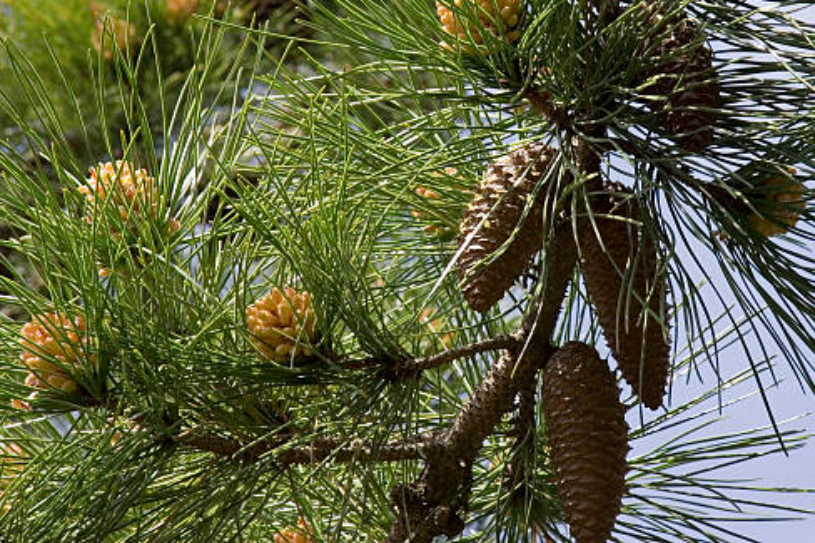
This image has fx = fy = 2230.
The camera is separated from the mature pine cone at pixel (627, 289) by 37.5 inches.
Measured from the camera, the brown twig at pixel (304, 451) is 40.4 inches away.
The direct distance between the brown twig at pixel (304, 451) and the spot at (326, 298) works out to 3.0 inches.
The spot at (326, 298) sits 39.4 inches from the camera.
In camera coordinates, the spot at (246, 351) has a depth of 39.9 inches.
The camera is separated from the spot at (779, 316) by 39.3 inches.
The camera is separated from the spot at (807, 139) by 38.4 inches.
